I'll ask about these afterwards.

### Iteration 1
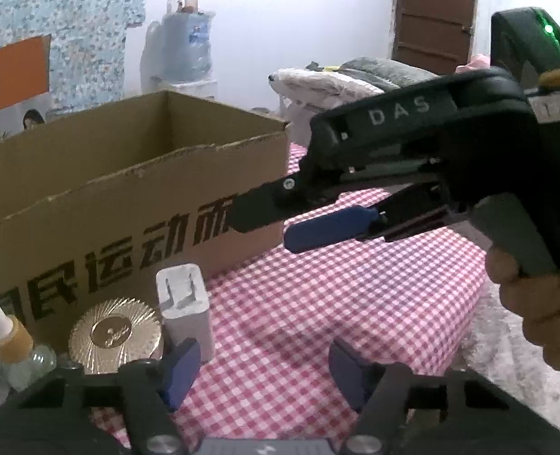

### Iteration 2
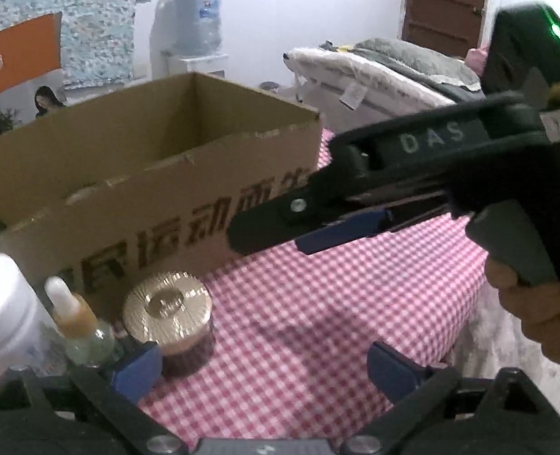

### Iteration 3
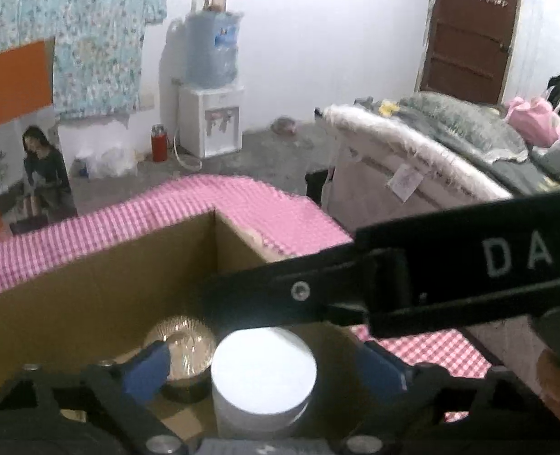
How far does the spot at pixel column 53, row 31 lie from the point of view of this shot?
1.095 m
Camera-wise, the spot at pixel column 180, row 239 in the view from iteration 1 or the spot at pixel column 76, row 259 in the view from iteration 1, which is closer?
the spot at pixel column 76, row 259 in the view from iteration 1
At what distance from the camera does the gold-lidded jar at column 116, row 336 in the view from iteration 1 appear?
0.165 m
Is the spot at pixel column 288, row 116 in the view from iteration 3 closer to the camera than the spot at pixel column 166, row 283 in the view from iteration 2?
nope
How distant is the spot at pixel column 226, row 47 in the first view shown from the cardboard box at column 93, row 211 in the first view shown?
2.051 m
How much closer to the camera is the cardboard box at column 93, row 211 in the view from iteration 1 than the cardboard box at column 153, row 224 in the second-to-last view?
0.039 m
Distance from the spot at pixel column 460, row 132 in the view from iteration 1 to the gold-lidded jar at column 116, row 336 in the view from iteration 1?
0.189 m
